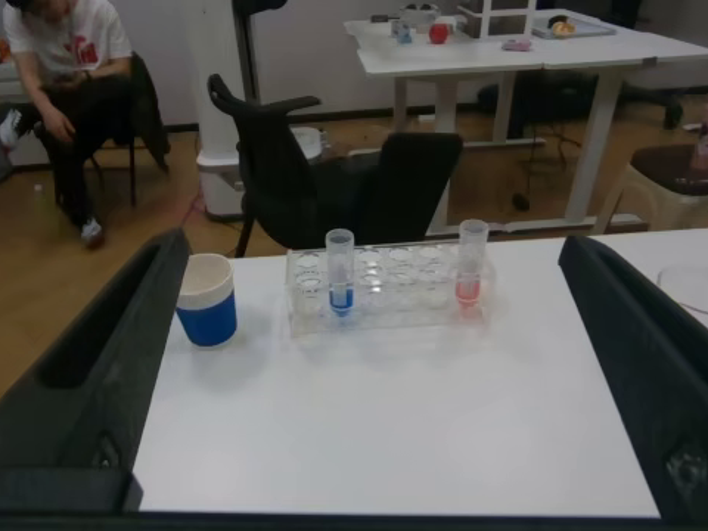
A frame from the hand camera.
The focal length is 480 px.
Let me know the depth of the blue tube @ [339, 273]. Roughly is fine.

52 cm

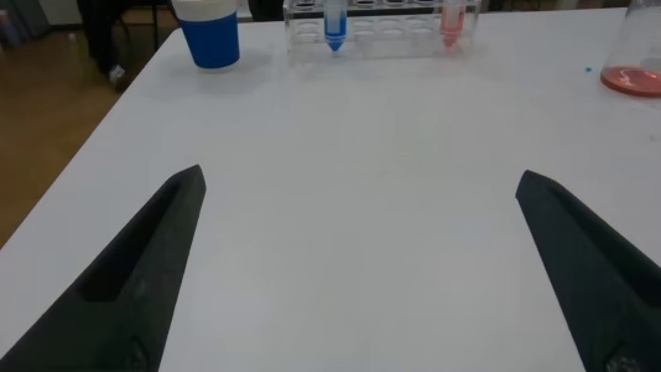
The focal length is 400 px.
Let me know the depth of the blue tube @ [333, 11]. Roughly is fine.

48 cm

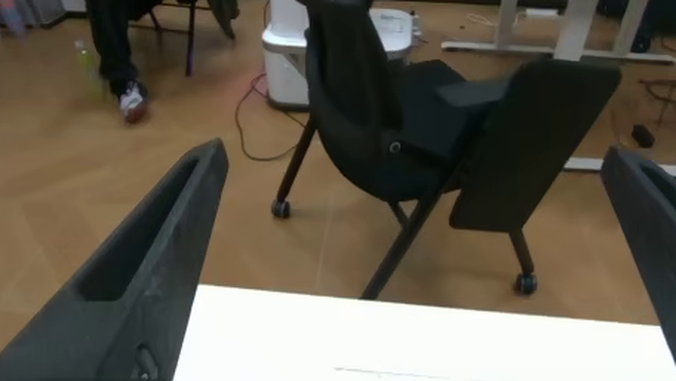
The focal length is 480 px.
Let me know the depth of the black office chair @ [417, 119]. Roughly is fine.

98 cm

